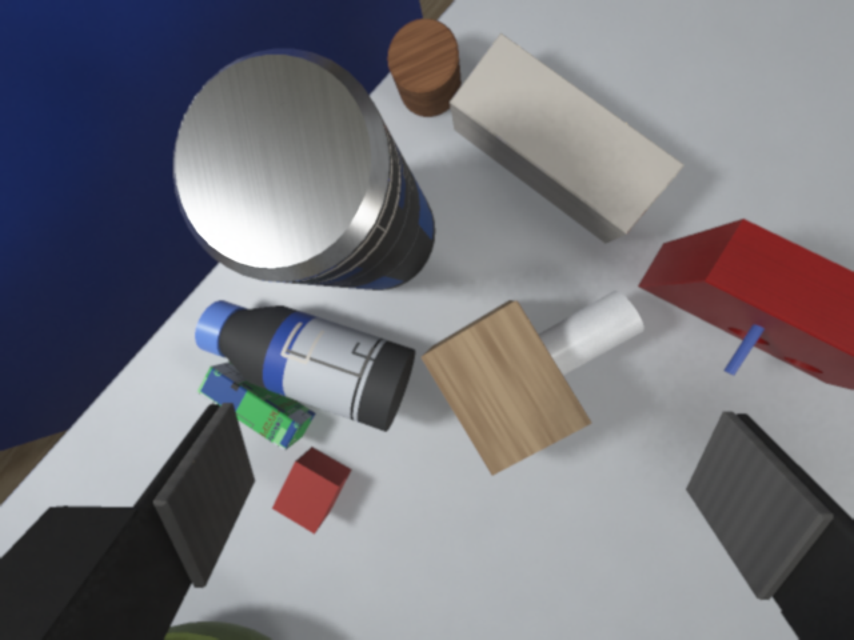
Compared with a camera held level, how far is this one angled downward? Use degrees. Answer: 82
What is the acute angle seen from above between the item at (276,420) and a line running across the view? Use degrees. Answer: 31
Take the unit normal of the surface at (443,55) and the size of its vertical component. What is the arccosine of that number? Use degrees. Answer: 0
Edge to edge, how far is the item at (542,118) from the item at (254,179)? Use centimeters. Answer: 4
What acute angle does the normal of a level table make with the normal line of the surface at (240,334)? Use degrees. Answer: 29
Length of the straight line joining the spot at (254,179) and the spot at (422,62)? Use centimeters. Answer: 13
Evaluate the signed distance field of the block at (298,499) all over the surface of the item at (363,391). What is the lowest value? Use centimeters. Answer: 4
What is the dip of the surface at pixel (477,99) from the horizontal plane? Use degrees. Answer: 0
